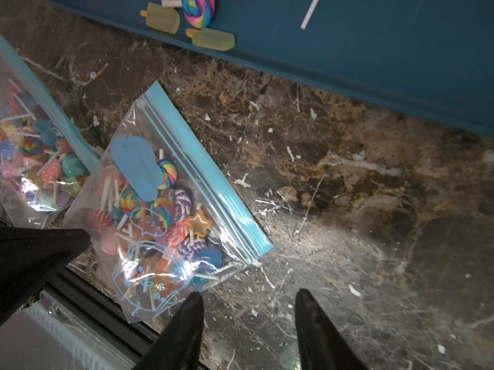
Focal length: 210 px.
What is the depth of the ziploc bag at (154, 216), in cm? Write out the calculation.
Physical size ≈ 14.1 cm
Opposite edges: (106, 149), (205, 288)
Size in pixels = √((205 - 106)² + (288 - 149)²) = 171 px
Distance from the camera = focal length × physical size / size in pixels = 210 × 14.1 / 171 = 17.3 cm
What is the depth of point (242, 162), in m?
0.156
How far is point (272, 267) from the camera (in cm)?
16.2
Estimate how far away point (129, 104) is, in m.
0.186
